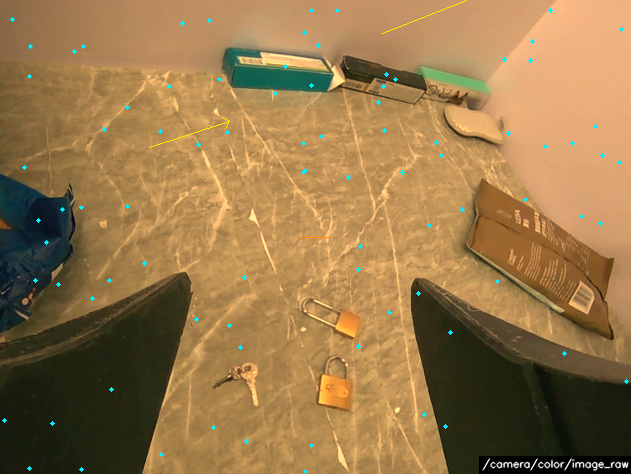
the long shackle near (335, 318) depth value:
47.9 centimeters
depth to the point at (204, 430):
36.6 centimeters
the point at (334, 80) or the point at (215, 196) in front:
the point at (215, 196)
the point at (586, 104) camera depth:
72.5 centimeters
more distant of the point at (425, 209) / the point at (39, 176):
the point at (425, 209)
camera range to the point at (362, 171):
64.2 centimeters
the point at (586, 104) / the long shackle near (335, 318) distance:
65.3 centimeters
